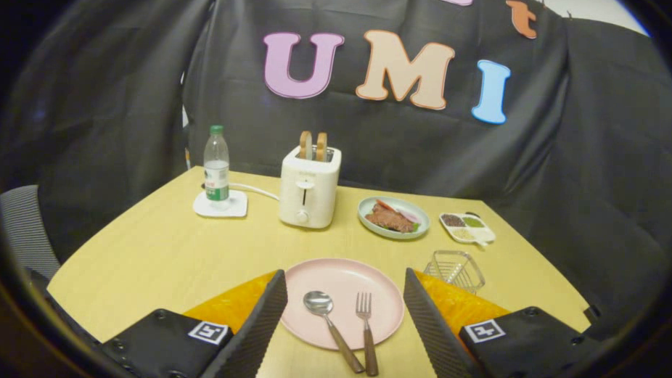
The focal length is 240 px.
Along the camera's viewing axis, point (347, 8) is 645 mm out.
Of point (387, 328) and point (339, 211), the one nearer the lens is point (387, 328).
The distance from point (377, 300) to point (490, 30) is 1201 mm.
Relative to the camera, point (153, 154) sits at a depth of 739 mm.
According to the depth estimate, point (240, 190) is 665 mm from the camera.
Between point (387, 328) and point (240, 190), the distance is 567 mm.
